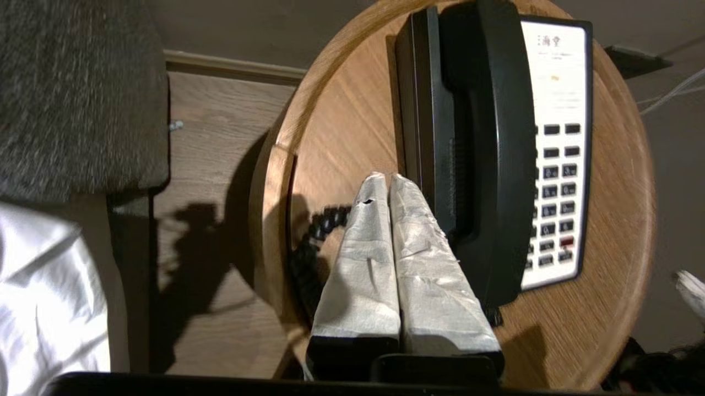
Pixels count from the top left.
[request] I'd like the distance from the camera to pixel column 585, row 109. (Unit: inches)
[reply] 11 in.
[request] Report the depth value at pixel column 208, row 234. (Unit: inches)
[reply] 31 in.
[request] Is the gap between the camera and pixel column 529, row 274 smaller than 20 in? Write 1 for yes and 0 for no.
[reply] 1
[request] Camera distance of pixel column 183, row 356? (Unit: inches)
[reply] 31 in.
